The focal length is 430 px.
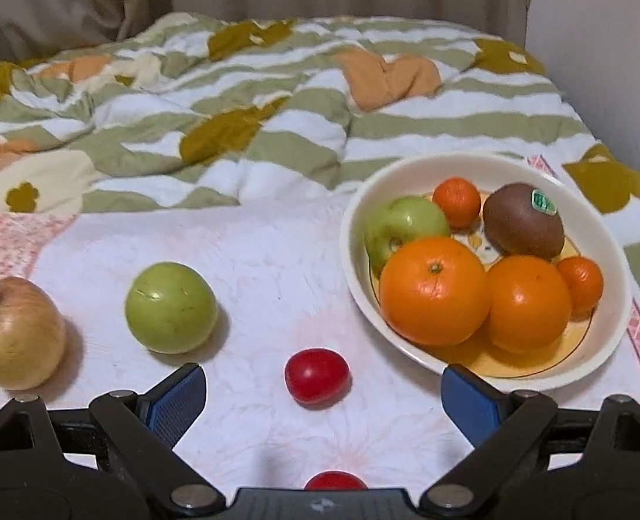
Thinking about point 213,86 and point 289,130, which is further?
point 213,86

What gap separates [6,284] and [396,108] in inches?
28.16

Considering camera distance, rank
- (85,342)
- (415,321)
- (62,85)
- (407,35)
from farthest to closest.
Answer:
(407,35)
(62,85)
(85,342)
(415,321)

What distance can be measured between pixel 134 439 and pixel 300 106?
687 millimetres

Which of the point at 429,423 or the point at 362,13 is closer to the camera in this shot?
the point at 429,423

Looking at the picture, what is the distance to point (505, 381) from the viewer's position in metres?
0.198

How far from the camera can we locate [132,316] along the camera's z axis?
0.233 metres

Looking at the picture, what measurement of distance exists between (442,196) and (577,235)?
111 mm

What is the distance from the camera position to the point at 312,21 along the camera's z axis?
1.063m

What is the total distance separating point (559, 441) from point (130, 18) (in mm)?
1381

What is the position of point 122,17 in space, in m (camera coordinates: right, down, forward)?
(-0.593, -0.733, 1.072)

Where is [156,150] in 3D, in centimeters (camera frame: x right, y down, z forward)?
(-27.7, -18.7, 69.2)

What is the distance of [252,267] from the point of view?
29.9 centimetres

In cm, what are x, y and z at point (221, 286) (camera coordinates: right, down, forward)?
(-6.6, 1.7, 29.0)

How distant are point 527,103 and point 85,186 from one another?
2.722 ft

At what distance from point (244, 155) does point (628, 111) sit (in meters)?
0.821

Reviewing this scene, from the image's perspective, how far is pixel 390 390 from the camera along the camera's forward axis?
23.8cm

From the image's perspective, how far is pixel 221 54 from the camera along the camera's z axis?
95.9 cm

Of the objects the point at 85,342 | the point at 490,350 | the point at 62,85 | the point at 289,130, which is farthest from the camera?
the point at 62,85

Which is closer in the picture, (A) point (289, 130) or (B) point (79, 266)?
(B) point (79, 266)

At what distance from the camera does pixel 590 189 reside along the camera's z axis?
0.484m

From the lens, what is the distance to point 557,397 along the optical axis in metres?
0.225

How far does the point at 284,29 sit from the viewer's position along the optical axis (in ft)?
3.370
